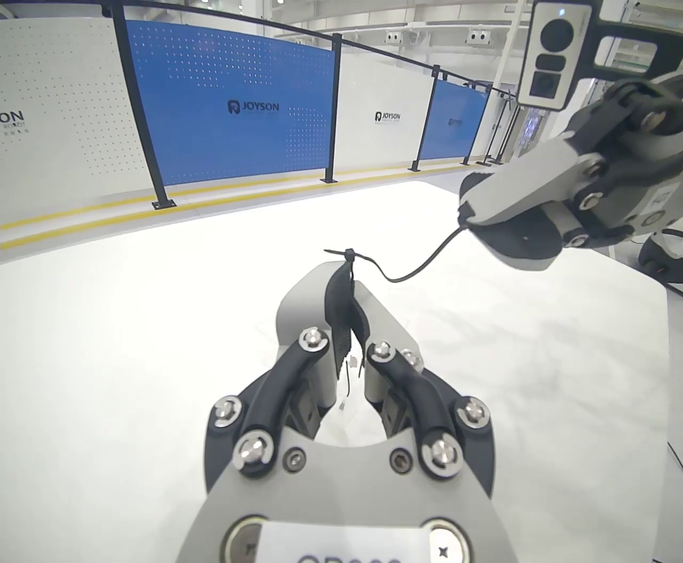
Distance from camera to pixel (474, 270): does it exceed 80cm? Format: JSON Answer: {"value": false}
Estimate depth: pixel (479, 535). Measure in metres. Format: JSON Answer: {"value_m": 0.05}
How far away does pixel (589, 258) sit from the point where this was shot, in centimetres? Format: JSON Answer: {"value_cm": 44}
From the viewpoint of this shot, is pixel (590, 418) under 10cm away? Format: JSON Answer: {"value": false}
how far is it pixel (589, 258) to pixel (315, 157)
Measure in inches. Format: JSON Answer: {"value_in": 100}
